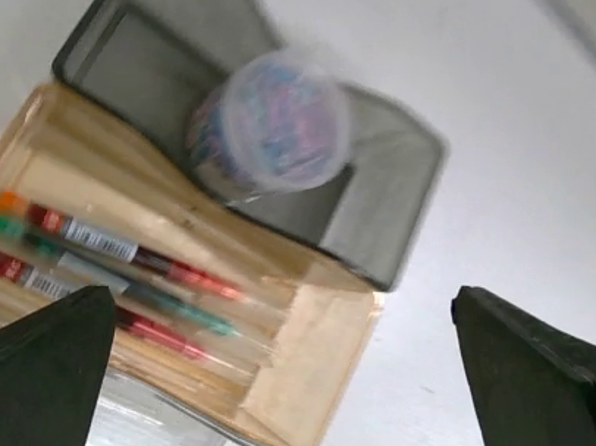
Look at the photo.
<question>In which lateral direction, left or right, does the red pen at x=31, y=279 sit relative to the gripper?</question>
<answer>left</answer>
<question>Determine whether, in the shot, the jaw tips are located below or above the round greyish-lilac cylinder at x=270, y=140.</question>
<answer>The jaw tips appear below the round greyish-lilac cylinder at x=270, y=140 in the shot.</answer>
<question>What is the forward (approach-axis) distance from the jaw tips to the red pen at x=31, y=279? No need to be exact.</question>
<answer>Estimated 6cm.</answer>
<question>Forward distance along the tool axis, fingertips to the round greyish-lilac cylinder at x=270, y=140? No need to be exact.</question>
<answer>Still 11cm.</answer>
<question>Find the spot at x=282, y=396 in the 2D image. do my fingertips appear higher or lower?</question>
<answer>The fingertips are higher in the 2D image.</answer>
